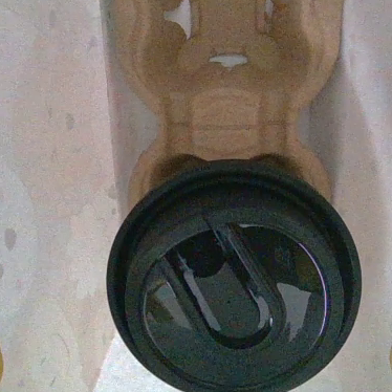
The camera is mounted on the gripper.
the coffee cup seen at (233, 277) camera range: 0.130 m
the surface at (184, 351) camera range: 0.138 m
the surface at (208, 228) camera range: 0.127 m
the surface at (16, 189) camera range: 0.120 m
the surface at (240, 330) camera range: 0.135 m
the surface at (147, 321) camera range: 0.137 m
